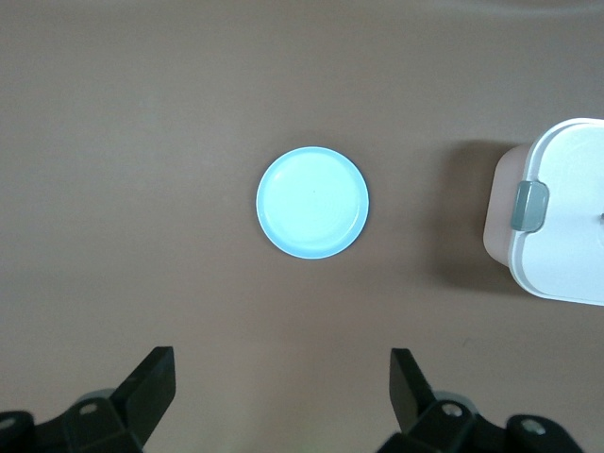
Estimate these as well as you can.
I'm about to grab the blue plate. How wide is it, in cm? Around 18.6 centimetres.
